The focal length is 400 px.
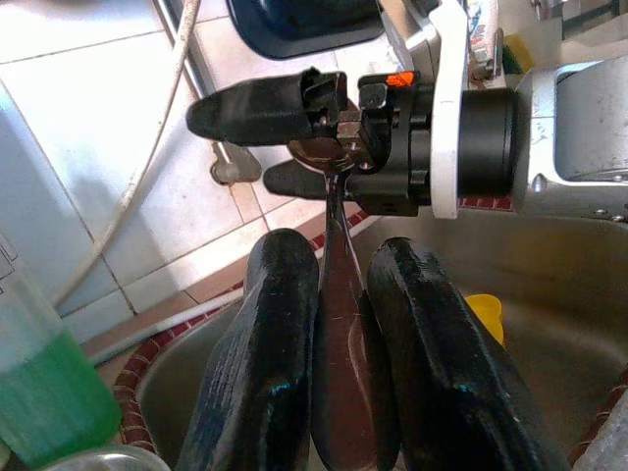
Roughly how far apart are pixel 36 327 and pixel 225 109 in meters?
0.192

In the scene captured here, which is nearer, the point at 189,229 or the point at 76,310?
the point at 76,310

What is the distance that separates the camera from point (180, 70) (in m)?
0.370

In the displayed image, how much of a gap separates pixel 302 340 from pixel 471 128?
5.05 inches

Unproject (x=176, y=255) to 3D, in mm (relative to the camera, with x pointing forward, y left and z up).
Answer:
(472, 171, -24)

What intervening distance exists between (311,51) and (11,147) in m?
0.372

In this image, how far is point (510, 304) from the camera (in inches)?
18.75

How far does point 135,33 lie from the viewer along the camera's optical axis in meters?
0.421

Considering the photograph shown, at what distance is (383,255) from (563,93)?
0.113m

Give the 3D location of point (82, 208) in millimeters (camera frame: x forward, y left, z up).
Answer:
(410, 247, 29)

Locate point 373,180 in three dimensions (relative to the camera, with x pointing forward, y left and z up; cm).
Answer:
(16.9, -2.3, 2.4)

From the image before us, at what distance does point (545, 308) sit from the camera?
447mm

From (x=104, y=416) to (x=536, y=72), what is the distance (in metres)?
0.332

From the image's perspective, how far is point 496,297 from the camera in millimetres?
444

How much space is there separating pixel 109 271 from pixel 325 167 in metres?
0.357

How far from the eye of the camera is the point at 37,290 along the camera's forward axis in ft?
0.834

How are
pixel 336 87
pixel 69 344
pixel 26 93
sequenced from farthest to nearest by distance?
pixel 26 93 → pixel 69 344 → pixel 336 87

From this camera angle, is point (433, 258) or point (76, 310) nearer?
point (433, 258)

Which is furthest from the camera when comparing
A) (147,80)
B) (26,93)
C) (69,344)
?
(147,80)

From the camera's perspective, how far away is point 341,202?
14.9 centimetres

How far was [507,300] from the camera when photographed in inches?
18.89

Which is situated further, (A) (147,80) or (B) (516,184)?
(A) (147,80)

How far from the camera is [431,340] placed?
0.204ft
